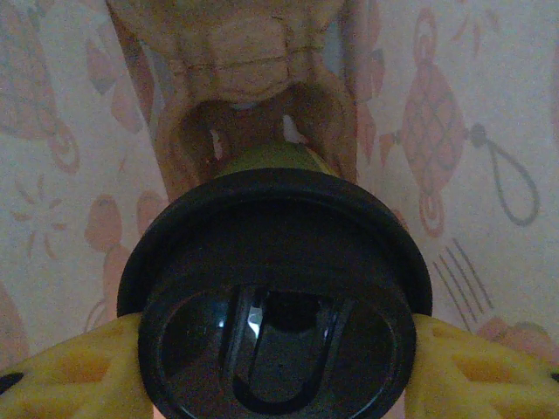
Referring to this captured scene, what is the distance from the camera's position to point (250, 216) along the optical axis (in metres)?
0.083

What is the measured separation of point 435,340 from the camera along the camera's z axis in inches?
3.10

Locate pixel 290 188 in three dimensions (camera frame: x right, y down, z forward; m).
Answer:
(0.002, -0.004, 0.080)

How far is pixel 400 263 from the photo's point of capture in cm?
9.1

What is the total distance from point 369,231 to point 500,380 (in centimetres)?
4.1

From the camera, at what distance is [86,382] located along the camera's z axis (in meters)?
0.061

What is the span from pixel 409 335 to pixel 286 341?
0.094 ft

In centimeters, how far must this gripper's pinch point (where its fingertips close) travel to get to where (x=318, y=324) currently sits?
1.8

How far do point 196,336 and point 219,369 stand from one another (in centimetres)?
1.1

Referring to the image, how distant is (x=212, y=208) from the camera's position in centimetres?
8.2

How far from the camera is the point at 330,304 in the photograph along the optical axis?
0.078m

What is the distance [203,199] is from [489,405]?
0.226 feet

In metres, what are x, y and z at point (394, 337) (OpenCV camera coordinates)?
(0.025, 0.030, 0.078)

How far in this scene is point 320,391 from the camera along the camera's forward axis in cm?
8.5

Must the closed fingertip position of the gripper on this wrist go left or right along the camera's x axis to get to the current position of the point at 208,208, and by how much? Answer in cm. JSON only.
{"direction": "left", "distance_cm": 1.8}

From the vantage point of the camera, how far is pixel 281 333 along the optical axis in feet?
0.262

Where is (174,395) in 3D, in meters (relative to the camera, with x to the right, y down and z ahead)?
(-0.027, 0.046, 0.083)

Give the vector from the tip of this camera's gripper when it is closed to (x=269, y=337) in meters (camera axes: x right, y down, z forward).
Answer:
(-0.004, -0.005, -0.014)

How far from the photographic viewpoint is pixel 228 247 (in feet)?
0.245

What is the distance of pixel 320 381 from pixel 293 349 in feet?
0.040

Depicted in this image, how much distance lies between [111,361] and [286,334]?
0.124 feet
